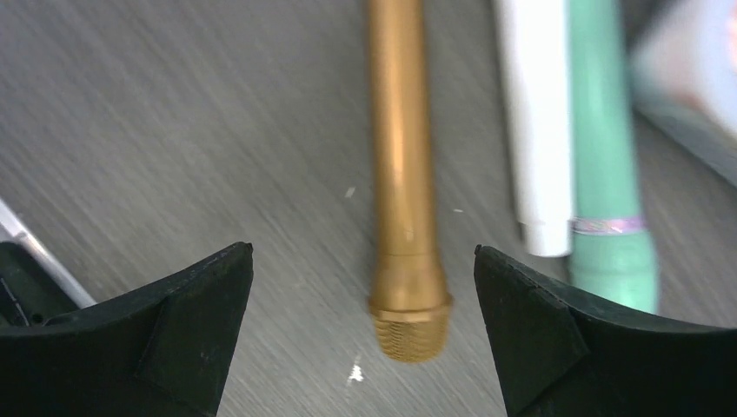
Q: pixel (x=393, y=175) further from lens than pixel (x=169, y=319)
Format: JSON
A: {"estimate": true}
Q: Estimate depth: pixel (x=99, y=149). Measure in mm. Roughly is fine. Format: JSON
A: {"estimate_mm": 220}
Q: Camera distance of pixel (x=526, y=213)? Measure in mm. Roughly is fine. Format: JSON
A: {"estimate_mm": 221}
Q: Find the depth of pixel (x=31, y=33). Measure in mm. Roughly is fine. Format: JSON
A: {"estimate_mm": 210}
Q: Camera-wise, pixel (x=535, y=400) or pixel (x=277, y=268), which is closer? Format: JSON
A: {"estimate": "pixel (x=535, y=400)"}
